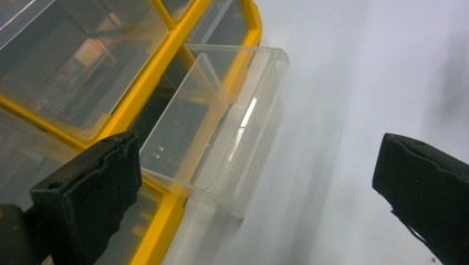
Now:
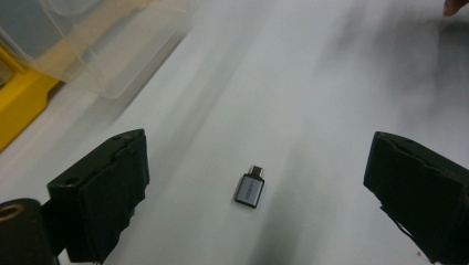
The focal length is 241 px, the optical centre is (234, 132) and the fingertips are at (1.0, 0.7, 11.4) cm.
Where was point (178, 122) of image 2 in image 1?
[295, 223]
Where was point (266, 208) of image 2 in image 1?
out of view
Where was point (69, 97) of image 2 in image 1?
[197, 203]
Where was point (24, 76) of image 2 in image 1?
[169, 198]
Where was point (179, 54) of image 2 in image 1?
[278, 147]
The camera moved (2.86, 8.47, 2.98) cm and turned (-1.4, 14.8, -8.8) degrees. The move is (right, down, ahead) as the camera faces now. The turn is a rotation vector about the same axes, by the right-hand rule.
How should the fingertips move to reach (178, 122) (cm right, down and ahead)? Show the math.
Match in image 1: (295, 223)
Lens distortion: small
With the camera's turn undone = (295, 223) rotated by (1.4, -14.8, 8.8) degrees = (218, 218)
Disparity in y = 218 - 122 = 96 px
Pixels from centre = 218 - 132 = 86 px
Depth = (focal length * move down - pixels from centre * move ahead) / disparity = (241 * 8.47 - 86 * 2.98) / 96 = (2041.27 - 256.28) / 96 = 1784.99 / 96 = 18.6 cm
Right of the camera = (x - centre x) * depth / focal length = (178 - 234) * 18.6 / 241 = -4.3 cm
Down from the camera = (y - centre y) * depth / focal length = (122 - 132) * 18.6 / 241 = -0.8 cm
Offset = (right, down, depth) - fingertips = (-4.3, -0.8, 18.6) - (1.0, 0.7, 11.4) = (-5.3, -1.5, 7.2) cm
Between the fingers? no
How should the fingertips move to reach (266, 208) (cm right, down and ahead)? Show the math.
Match in image 1: out of view, so can't triangulate
Depth by eye: about 15.1 cm
Right of the camera = (x - centre x) * depth / focal length = (266 - 234) * 15.1 / 241 = 2.0 cm
Down from the camera = (y - centre y) * depth / focal length = (208 - 132) * 15.1 / 241 = 4.8 cm
Offset = (right, down, depth) - fingertips = (2.0, 4.8, 15.1) - (1.0, 0.7, 11.4) = (1.0, 4.1, 3.7) cm
Between the fingers? no
